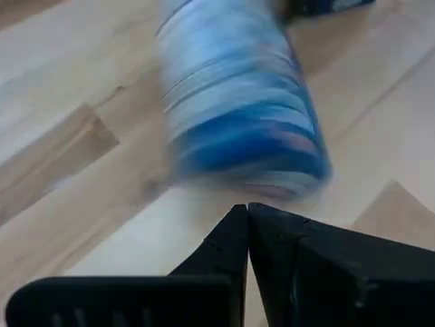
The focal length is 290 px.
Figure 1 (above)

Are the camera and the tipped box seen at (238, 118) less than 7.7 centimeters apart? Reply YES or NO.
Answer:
NO
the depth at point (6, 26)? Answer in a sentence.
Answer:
Its depth is about 21.5 centimeters.
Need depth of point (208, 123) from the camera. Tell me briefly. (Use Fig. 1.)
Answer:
Around 14.8 centimeters.
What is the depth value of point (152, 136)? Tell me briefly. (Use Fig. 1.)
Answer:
About 19.0 centimeters.
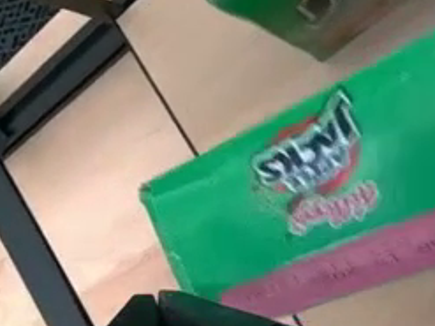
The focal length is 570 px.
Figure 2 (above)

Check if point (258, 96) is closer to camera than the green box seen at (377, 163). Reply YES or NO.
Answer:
NO
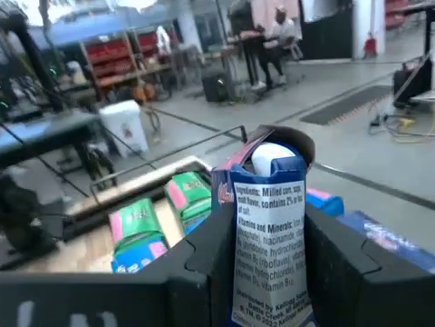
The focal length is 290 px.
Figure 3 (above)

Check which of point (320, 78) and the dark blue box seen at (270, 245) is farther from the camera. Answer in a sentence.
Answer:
I think point (320, 78).
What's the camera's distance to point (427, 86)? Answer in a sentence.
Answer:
Its depth is about 288.4 centimeters.
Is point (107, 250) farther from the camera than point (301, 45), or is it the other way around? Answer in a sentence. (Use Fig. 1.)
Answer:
Point (301, 45) sits farther back.
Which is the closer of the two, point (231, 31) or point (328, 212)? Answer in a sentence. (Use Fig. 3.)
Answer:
Point (328, 212) is in front.
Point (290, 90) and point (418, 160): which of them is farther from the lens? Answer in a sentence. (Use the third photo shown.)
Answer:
Point (290, 90), it's more distant.
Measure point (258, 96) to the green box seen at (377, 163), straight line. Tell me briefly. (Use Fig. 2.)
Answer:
Roughly 13.6 centimeters in a straight line.
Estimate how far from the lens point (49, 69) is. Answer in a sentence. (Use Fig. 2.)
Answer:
The camera is 30.4 centimeters from point (49, 69).
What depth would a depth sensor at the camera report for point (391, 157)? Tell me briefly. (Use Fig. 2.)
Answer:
10.9 centimeters, roughly.
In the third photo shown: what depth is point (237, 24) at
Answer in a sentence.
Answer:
It's roughly 465.5 centimeters from the lens.
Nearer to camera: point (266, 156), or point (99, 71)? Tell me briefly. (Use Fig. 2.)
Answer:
Going with point (266, 156).
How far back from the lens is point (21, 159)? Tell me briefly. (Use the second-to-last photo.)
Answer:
Depth: 33.6 centimeters.
